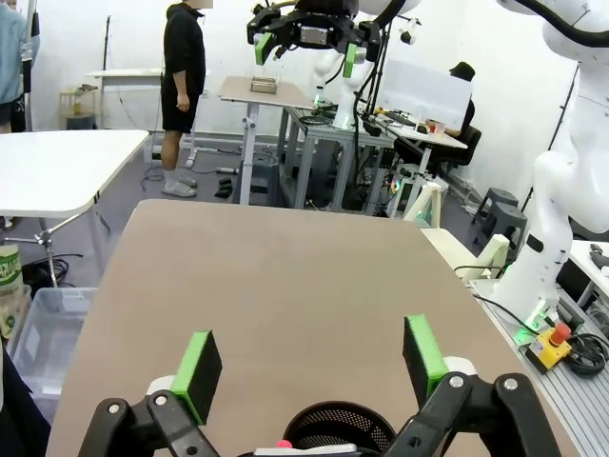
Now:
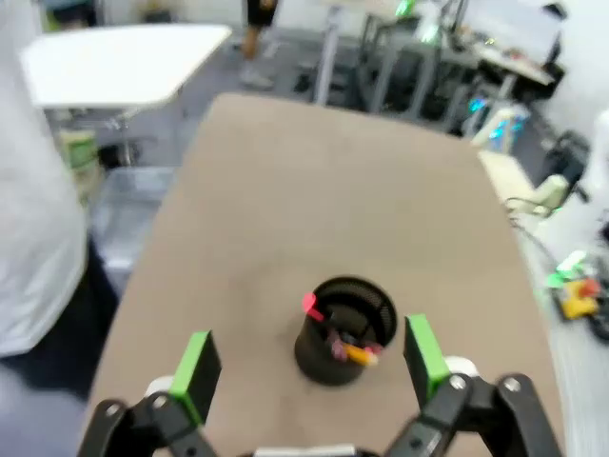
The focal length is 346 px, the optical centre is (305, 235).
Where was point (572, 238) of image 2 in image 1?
[532, 289]
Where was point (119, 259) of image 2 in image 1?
[52, 387]
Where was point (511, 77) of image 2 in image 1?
[429, 150]
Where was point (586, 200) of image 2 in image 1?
[539, 247]
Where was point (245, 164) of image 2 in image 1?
[174, 275]
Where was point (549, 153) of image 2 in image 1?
[476, 217]
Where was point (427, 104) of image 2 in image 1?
[349, 193]
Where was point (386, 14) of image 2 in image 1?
[301, 106]
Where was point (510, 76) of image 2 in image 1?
[428, 149]
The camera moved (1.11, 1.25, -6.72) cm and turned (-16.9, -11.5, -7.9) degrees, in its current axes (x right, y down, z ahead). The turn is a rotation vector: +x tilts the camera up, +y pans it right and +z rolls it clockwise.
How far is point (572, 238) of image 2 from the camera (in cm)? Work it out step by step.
Same point in image 1: (532, 289)
Lens distortion: too large to triangulate
Depth by eye ≈ 63.4 cm
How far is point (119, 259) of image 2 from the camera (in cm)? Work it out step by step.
Same point in image 1: (52, 387)
Lens distortion: too large to triangulate
Depth by eye ≈ 133.1 cm
